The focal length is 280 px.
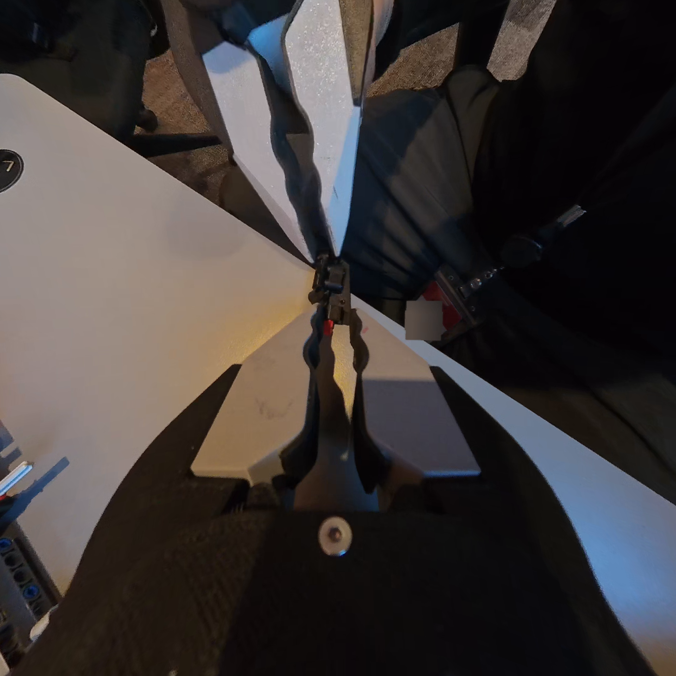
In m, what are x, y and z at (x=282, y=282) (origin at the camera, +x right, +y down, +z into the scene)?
(-0.031, -0.032, 0.162)

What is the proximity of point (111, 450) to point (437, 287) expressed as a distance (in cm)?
28.7

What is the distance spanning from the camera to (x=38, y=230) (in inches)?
6.82

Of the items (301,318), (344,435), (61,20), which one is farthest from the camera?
(61,20)

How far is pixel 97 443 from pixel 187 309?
7.9cm

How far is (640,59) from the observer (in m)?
0.152

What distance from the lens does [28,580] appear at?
0.397 ft

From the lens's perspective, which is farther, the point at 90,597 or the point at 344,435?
the point at 344,435

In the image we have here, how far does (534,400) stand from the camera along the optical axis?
0.266m

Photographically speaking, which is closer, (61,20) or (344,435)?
(344,435)

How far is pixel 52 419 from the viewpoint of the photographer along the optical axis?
0.145 m

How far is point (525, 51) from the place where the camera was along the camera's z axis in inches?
39.56

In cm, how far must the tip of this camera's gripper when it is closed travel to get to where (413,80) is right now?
130.3

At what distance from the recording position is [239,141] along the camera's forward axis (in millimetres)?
136

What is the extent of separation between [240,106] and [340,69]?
4.8 cm

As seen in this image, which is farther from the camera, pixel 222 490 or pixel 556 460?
pixel 556 460

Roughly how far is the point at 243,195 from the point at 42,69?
724mm

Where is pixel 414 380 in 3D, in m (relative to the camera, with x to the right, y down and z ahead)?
(0.024, 0.013, 0.089)

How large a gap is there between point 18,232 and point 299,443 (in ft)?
0.755

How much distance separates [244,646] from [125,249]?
197mm

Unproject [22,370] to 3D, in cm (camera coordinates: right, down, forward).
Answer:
(-16.9, 1.7, 15.2)

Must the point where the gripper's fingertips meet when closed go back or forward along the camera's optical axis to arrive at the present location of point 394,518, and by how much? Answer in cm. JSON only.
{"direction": "back", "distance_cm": 10.0}

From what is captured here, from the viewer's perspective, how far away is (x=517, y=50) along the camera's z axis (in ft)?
3.316

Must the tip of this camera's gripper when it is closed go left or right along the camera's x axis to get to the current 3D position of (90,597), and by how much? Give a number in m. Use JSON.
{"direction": "left", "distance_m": 0.040}

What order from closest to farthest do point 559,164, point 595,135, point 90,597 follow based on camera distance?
point 90,597 → point 595,135 → point 559,164

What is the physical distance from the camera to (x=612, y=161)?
172mm

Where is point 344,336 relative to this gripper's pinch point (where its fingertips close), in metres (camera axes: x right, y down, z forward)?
(0.004, 0.014, 0.001)
